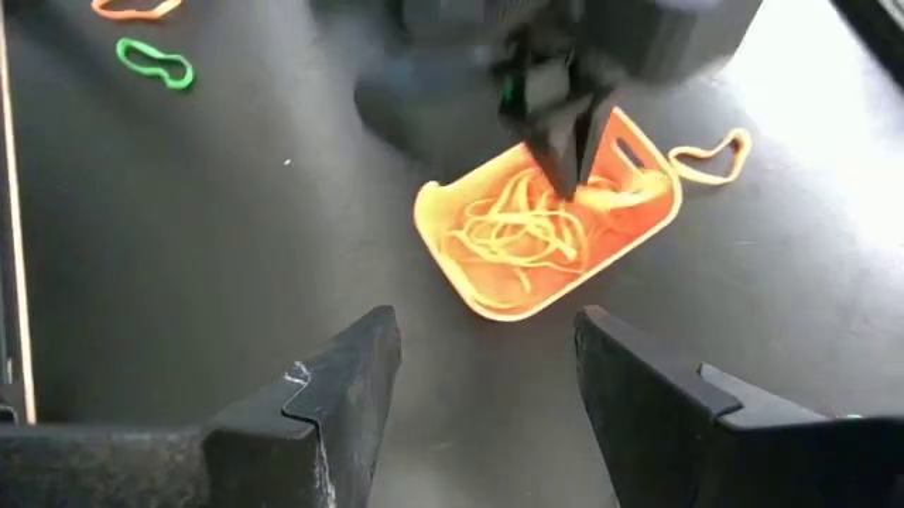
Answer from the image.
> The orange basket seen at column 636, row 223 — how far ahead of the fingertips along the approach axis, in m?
~0.200 metres.
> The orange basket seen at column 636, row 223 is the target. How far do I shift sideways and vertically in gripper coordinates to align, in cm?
Right by 11.6 centimetres, then down by 3.4 centimetres.
